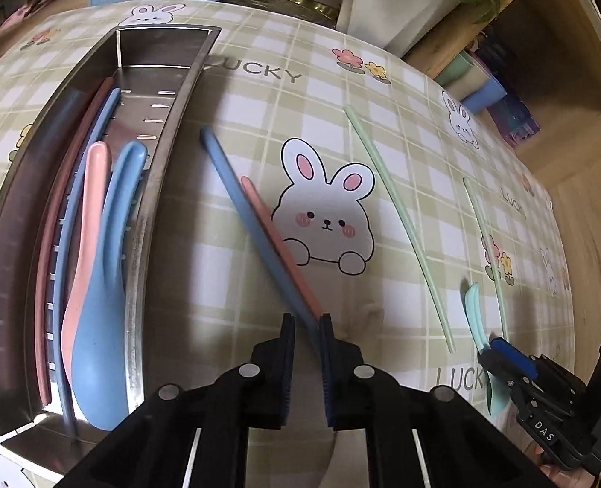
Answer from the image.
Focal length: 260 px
Give me the difference in range between the spot at pixel x=484, y=294 and the spot at pixel x=192, y=76, the first being farther.
3.4 inches

Compute the depth of the spot at pixel x=350, y=242 in camera coordinates.
6.5 inches

Of the two, the spot at pixel x=229, y=366 and the spot at pixel x=424, y=253, which one is farther back?
the spot at pixel x=424, y=253

So how far away from us is the spot at pixel x=107, y=135 in this picture?
5.1 inches

What is the distance between the camera and the spot at pixel x=218, y=47?
7.6 inches

